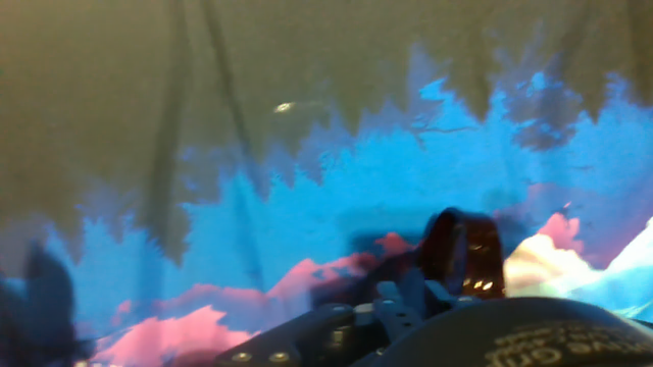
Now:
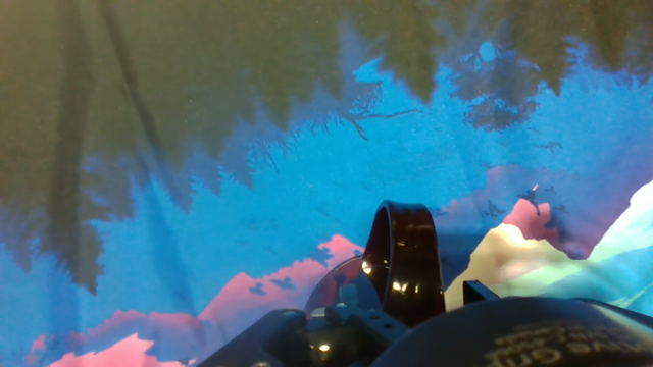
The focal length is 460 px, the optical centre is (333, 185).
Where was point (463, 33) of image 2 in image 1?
[519, 63]
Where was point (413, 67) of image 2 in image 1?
[472, 90]
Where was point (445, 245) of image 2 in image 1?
hidden
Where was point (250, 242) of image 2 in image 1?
[317, 232]
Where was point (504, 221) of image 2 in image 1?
[539, 232]
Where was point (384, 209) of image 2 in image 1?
[449, 215]
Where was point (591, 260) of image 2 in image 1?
[609, 271]
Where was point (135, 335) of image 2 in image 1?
[209, 306]
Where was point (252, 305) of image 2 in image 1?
[312, 288]
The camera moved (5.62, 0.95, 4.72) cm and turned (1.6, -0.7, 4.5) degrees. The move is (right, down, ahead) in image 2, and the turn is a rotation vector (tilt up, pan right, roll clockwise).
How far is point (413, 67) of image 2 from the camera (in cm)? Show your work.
Same point in image 1: (472, 90)
Lens distortion: small
With the camera's turn undone = (472, 90) rotated by (-1.6, 0.7, -4.5) degrees = (470, 92)
Disparity in x = 470 − 413 = 57 px
Pixels from centre = 470 − 333 = 137 px
Depth = (focal length × move right − pixels from centre × move ahead) ÷ disparity = (460 × 5.62 − 137 × 4.72) ÷ 57 = (2585.2 − 646.64) ÷ 57 = 1938.56 ÷ 57 = 34.0 cm
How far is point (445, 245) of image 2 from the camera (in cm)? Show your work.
Same point in image 1: hidden, so can't triangulate
Depth by eye ≈ 34.7 cm
